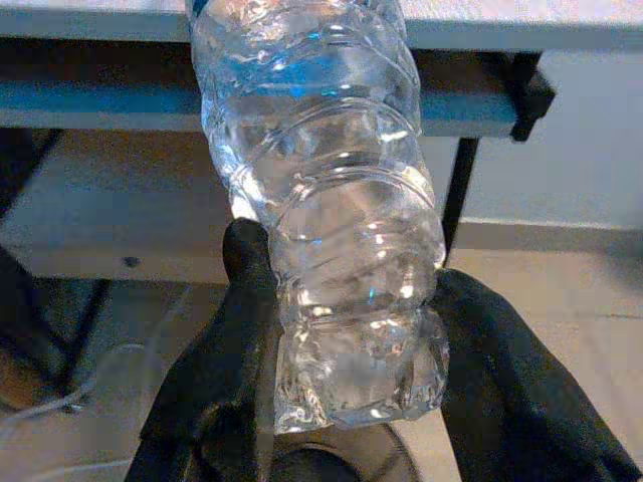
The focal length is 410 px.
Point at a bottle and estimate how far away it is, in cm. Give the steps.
Location: (308, 82)
Opposite edges: (246, 217), (431, 189)
Size in pixels = sqrt((431 - 246)^2 + (217 - 189)^2) = 187 px
Real size: about 4.7 cm
Depth = focal length * real size / size in pixels = 410 * 4.7 / 187 = 10.3 cm
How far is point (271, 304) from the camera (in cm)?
8.0
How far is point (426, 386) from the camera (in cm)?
8.9
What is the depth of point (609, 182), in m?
0.837
